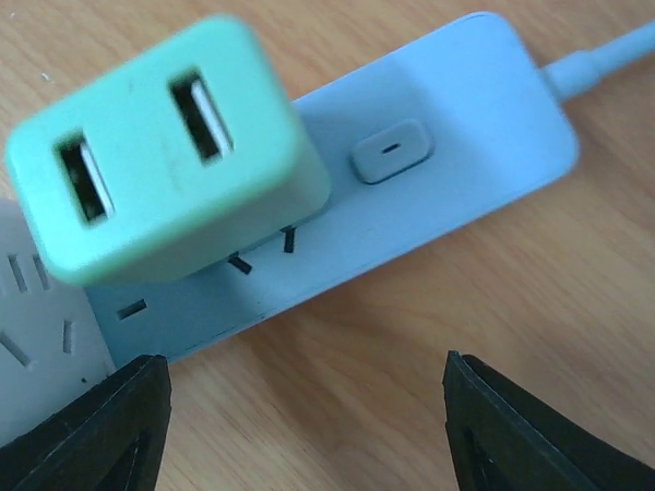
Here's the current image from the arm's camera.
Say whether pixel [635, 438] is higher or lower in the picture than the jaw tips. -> lower
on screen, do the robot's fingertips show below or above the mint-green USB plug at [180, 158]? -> below
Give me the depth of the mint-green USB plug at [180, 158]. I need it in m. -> 0.070
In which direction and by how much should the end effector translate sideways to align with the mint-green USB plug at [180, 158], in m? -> 0.021 left
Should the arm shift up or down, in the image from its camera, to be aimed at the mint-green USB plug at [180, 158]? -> up
